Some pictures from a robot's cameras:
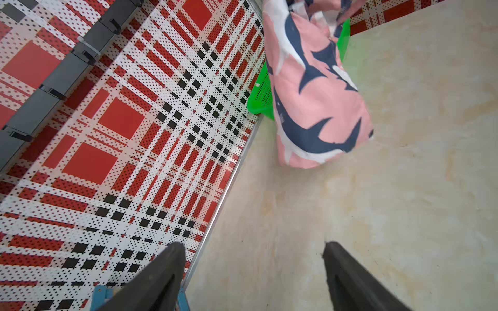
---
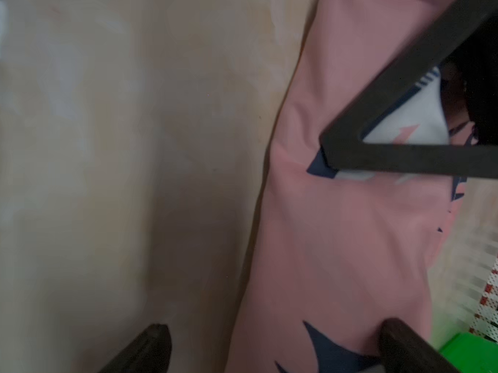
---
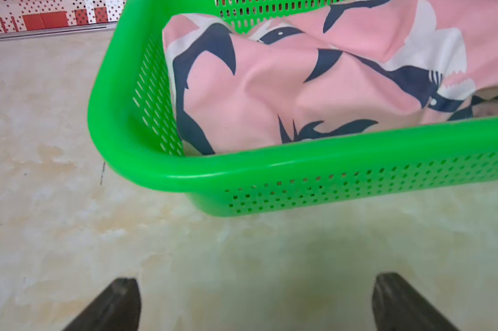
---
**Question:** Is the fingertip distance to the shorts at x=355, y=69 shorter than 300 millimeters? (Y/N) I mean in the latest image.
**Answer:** Y.

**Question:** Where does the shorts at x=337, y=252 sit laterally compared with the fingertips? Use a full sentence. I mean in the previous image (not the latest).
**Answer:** In the left-right direction, the shorts at x=337, y=252 is displaced from the claw by 26 millimeters right.

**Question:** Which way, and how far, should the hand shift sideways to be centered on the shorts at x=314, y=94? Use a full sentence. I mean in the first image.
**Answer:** In the left-right direction, the shorts at x=314, y=94 is displaced from the claw by 86 millimeters right.

